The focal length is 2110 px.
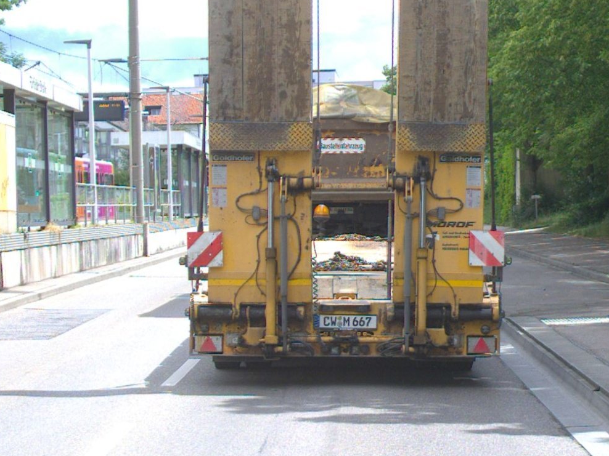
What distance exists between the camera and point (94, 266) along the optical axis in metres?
40.7

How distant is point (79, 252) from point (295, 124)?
22.7 metres

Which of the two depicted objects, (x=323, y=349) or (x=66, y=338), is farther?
(x=66, y=338)

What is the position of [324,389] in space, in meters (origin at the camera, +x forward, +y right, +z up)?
(17.12, 0.16, -1.30)

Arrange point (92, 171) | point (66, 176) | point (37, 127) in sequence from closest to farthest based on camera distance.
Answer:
point (37, 127)
point (66, 176)
point (92, 171)

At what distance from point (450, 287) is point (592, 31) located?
65.2 feet

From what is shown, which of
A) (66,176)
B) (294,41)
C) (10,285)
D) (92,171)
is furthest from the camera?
(92,171)

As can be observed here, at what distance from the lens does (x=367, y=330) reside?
1686 cm

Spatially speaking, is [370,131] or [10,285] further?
[10,285]

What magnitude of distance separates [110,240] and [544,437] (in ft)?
98.2

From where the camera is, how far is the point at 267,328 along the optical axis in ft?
55.1

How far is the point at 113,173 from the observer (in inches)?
1789

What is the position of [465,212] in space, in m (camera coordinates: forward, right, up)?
(16.58, 1.26, 0.13)

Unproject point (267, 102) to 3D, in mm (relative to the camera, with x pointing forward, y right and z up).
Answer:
(16428, -284, 971)

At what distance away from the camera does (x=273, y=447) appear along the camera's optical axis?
1314 cm

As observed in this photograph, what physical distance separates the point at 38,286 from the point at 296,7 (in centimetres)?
1810

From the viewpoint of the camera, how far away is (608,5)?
35.6 metres

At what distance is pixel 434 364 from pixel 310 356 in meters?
0.99

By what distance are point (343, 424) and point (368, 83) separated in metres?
13.9

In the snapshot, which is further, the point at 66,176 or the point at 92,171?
the point at 92,171

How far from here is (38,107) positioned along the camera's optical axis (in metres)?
35.3

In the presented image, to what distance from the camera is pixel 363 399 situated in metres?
16.4

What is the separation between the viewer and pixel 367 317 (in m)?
16.8
